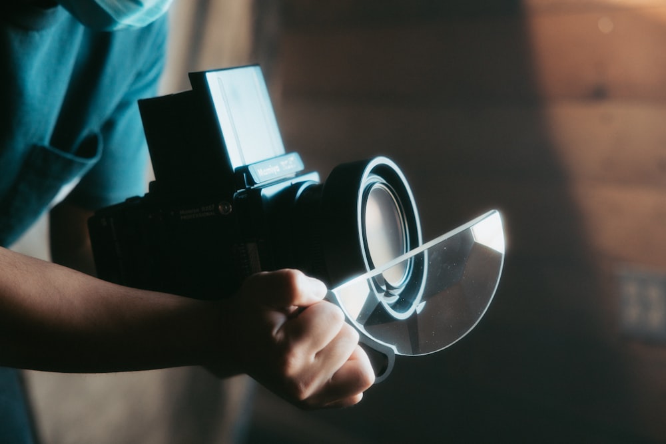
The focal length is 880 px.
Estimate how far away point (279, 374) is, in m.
0.536
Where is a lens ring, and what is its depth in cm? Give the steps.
Position in the image: (385, 230)
Edge pixels: (375, 176), (394, 289)
Span in the image = √((394 - 375)² + (289 - 176)²) = 115 px
Physical span ≈ 8.2 cm
Distance = focal length × physical span / span in the image = 880 × 8.2 / 115 = 62.7 cm
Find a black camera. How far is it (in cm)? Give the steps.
Position in the image: (248, 201)
Edge pixels: (96, 212), (419, 225)
Span in the image = √((419 - 96)² + (225 - 212)²) = 323 px
Physical span ≈ 22.8 cm
Distance = focal length × physical span / span in the image = 880 × 22.8 / 323 = 62.1 cm
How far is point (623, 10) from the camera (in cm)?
90.4
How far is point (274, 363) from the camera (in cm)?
53.5
